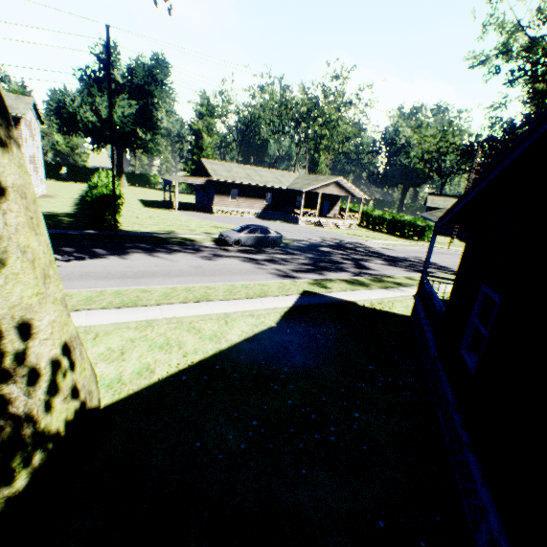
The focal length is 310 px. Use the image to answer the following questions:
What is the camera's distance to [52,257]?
5.28 metres

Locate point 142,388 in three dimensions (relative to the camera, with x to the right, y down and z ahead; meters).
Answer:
(-3.08, 2.72, 7.31)

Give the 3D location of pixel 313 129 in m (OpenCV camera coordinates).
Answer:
(8.42, -29.29, 63.16)

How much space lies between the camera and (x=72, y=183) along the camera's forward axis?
59.9m

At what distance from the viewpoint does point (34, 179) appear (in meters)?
34.9

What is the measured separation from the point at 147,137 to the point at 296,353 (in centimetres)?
6174

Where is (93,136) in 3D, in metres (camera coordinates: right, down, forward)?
(-33.31, -25.41, 59.24)

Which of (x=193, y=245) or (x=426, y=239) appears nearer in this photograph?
(x=193, y=245)

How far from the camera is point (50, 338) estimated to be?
197 inches

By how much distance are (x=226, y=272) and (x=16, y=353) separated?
1251 cm

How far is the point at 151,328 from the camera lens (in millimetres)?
10121

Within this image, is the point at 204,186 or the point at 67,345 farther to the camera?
the point at 204,186

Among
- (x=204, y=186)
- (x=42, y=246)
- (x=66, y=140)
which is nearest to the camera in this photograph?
(x=42, y=246)

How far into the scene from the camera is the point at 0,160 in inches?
169

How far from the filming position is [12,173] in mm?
4485

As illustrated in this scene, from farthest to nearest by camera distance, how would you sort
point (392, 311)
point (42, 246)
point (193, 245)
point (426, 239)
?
1. point (426, 239)
2. point (193, 245)
3. point (392, 311)
4. point (42, 246)

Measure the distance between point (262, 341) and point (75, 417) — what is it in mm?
5599

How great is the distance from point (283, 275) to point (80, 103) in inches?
2407

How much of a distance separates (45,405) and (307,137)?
228ft

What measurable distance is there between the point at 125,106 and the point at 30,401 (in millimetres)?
64020

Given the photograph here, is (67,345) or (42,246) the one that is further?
(67,345)

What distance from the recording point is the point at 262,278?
16.6 metres

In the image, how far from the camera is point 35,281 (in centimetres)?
479
